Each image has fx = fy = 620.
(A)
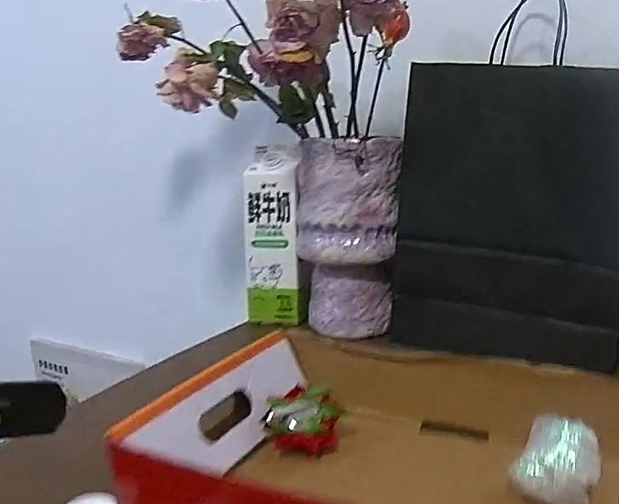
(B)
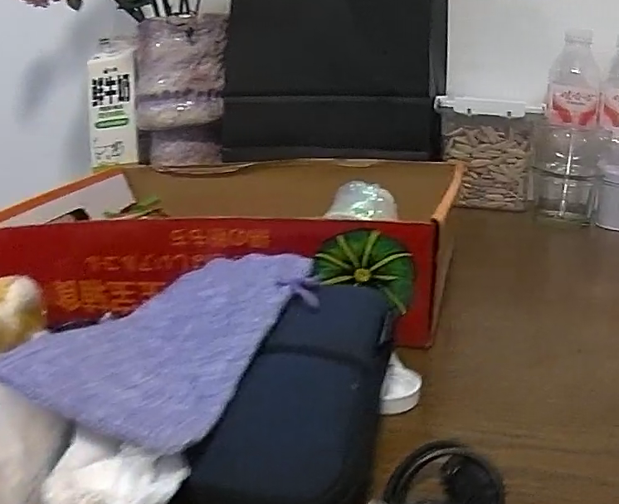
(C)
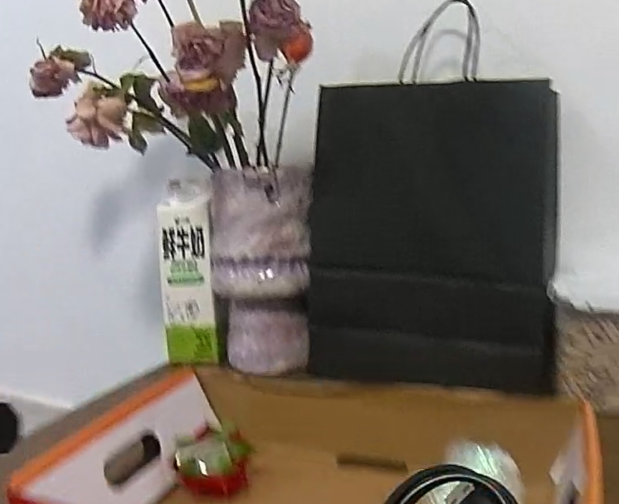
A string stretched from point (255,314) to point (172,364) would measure 161 mm.
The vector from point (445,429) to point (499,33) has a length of 464 mm.
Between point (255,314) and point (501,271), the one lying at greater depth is point (255,314).
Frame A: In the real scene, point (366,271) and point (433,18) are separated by 336 mm, point to point.
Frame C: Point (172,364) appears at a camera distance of 804 mm.
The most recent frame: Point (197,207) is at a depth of 773 mm.
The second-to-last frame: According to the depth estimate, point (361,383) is 239 mm from the camera.
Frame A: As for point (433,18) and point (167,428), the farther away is point (433,18).
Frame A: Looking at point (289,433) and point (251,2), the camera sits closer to point (289,433).
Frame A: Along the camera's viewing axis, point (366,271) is 737 mm out.
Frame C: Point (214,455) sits 441 mm from the camera.
